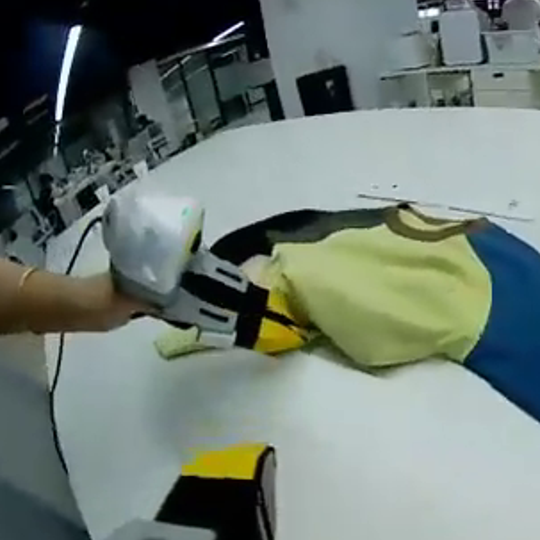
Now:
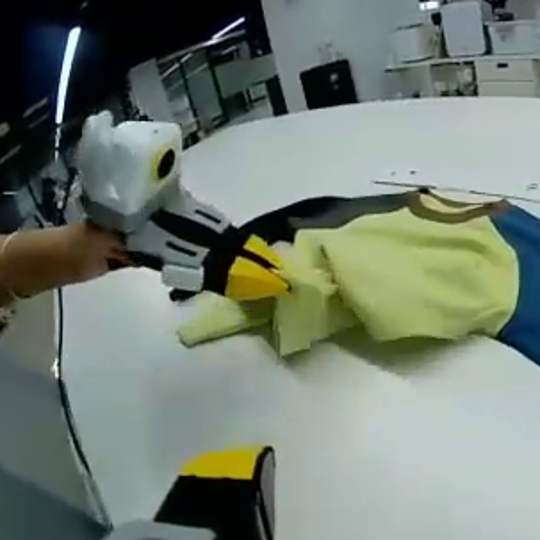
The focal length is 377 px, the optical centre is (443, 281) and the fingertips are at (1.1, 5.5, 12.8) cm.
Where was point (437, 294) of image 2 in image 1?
[408, 315]
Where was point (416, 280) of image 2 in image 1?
[388, 300]
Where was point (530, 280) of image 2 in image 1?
[502, 303]
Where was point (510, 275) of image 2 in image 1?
[483, 297]
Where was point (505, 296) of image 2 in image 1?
[475, 319]
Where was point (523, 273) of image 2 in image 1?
[495, 295]
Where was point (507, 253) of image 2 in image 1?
[481, 274]
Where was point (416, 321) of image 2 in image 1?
[386, 342]
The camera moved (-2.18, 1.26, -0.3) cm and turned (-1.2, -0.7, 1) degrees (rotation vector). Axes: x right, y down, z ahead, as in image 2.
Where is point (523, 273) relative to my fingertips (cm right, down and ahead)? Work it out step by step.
Match in image 1: (495, 295)
Lens distortion: small
With the camera's turn undone = (495, 295) rotated by (1.2, 0.7, -1) degrees = (500, 286)
Parallax in x = 500 - 523 = -23 px
Pixels from centre = 500 - 443 = 57 px
Depth = (focal length * move right - pixels from centre * move ahead) / parallax = (377 * (-2.18) - 57 * (-0.3)) / (-23) = (-821.86 - (-17.1)) / (-23) = -804.76 / (-23) = 35.0 cm
Right of the camera ≈ 7.6 cm
Down from the camera ≈ -0.7 cm
From the fingertips = (right, down, depth) - fingertips = (7.6, -0.7, 35.0) - (1.1, 5.5, 12.8) = (6.5, -6.2, 22.2) cm
Between the fingers? no
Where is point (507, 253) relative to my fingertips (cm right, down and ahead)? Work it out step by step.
Match in image 1: (481, 274)
Lens distortion: small
With the camera's turn undone = (481, 274) rotated by (1.2, 0.7, -1) degrees = (485, 265)
Parallax in x = 485 - 507 = -22 px
Pixels from centre = 485 - 443 = 42 px
Depth = (focal length * move right - pixels from centre * move ahead) / parallax = (377 * (-2.18) - 42 * (-0.3)) / (-22) = (-821.86 - (-12.6)) / (-22) = -809.26 / (-22) = 36.8 cm
Right of the camera = (x - centre x) * depth / focal length = (507 - 443) * 36.8 / 377 = 6.2 cm
Down from the camera = (y - centre y) * depth / focal length = (253 - 281) * 36.8 / 377 = -2.7 cm
From the fingertips = (right, down, depth) - fingertips = (6.2, -2.7, 36.8) - (1.1, 5.5, 12.8) = (5.1, -8.2, 24.0) cm
Between the fingers? no
